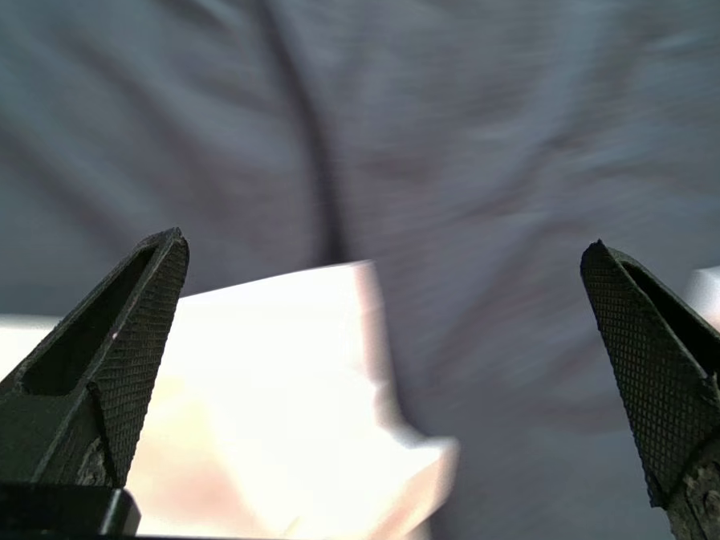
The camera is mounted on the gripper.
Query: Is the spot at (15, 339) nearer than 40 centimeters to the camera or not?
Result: Yep
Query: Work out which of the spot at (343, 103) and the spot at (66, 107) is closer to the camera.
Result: The spot at (66, 107)
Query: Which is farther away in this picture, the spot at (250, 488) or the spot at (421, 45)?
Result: The spot at (421, 45)
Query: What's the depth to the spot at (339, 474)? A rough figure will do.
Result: 27 centimeters
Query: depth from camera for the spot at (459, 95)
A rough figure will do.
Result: 36 centimeters
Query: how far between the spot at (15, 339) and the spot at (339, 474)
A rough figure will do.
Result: 17 centimeters
